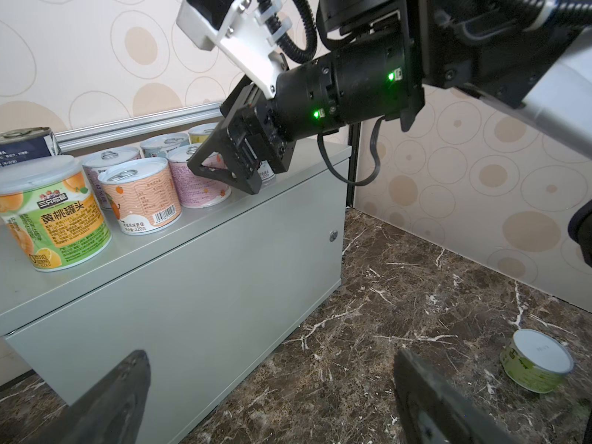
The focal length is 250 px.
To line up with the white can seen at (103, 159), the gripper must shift left.
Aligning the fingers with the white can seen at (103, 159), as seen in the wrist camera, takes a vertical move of 0.006 meters up.
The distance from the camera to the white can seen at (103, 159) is 0.341 meters.
